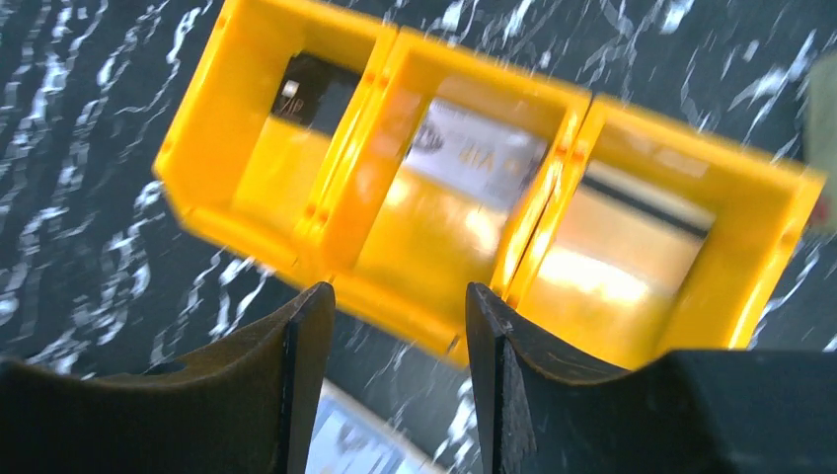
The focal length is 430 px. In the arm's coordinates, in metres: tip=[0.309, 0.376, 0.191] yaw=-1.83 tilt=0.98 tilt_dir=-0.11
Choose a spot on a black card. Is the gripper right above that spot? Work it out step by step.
Black card: pixel (318, 86)
Spot straight below the gripper: (453, 286)
Error right in the image ≈ -0.106 m
Error up in the image ≈ 0.159 m
Image right, in the arm's axes = (cos(yaw), sin(yaw)) = (cos(-1.83), sin(-1.83)) = (-0.256, -0.967)
Image up, in the arm's axes = (-sin(yaw), cos(yaw)) = (0.967, -0.256)
Move = error right × image right + error up × image up = -0.106 × (-0.256, -0.967) + 0.159 × (0.967, -0.256) = (0.181, 0.062) m
New position = tip + move = (0.309, 0.376) + (0.181, 0.062) = (0.490, 0.438) m
Length of the move = √(0.181² + 0.062²) = 0.191 m
Lined up (within 0.02 m)? 0.191 ≥ 0.02, so no
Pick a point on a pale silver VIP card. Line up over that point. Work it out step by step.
Pale silver VIP card: pixel (475, 153)
Spot straight below the gripper: (453, 286)
Error right in the image ≈ 0.018 m
Error up in the image ≈ 0.097 m
Image right, in the arm's axes = (cos(yaw), sin(yaw)) = (cos(-1.83), sin(-1.83)) = (-0.256, -0.967)
Image up, in the arm's axes = (-sin(yaw), cos(yaw)) = (0.967, -0.256)
Move = error right × image right + error up × image up = 0.018 × (-0.256, -0.967) + 0.097 × (0.967, -0.256) = (0.089, -0.042) m
New position = tip + move = (0.309, 0.376) + (0.089, -0.042) = (0.398, 0.334) m
Length of the move = √(0.089² + (-0.042)²) = 0.098 m
Already lined up (within 0.02 m)? 0.098 ≥ 0.02, so no
